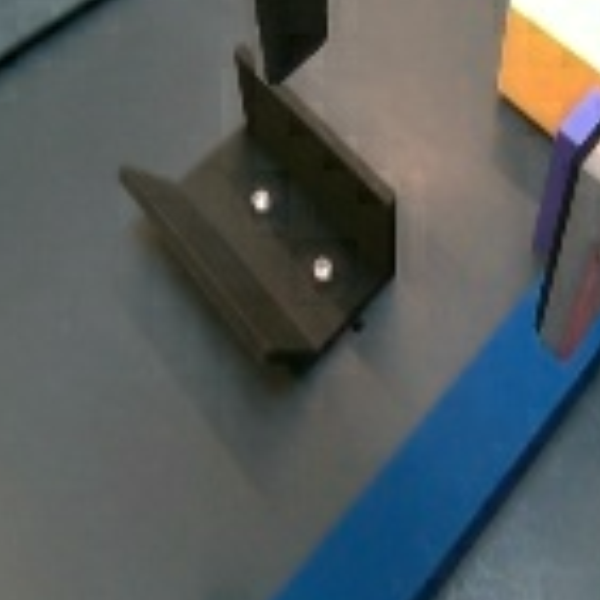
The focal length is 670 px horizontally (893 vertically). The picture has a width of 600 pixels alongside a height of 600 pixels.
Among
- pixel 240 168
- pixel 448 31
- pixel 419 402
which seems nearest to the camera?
pixel 419 402

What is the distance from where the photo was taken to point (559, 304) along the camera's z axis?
0.124 meters

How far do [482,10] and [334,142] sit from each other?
0.586 feet

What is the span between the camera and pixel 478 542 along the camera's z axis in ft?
0.944

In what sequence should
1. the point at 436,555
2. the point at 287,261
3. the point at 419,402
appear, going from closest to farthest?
the point at 436,555 < the point at 419,402 < the point at 287,261

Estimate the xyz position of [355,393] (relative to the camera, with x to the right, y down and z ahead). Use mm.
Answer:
(28, 35, 326)

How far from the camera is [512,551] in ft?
0.932

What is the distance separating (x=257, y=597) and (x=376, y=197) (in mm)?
147

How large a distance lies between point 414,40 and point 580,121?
161mm

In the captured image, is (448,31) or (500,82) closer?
(500,82)

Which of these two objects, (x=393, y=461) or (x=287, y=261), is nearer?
(x=393, y=461)

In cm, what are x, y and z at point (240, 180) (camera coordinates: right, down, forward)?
(-3.3, -5.1, 38.3)

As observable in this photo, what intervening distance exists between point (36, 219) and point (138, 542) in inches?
6.50

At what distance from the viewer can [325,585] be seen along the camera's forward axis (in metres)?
0.252

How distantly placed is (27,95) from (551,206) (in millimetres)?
326

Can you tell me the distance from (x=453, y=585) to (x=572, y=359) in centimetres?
9.0

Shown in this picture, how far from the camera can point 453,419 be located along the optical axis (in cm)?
27.5

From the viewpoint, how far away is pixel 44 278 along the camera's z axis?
376mm

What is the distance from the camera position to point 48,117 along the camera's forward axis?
0.432 m

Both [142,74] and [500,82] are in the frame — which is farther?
[142,74]

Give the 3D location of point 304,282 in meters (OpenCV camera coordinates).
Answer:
(0.003, -0.007, 0.349)

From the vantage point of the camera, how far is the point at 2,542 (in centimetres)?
31.3

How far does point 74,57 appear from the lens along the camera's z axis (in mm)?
454
